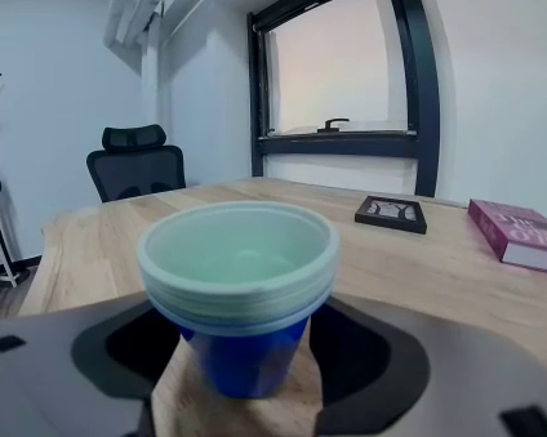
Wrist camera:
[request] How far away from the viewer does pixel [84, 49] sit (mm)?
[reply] 794
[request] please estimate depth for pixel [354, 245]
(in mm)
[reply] 258
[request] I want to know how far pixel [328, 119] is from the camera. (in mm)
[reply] 915
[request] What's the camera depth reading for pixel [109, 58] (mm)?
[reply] 998
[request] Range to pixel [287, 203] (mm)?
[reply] 448
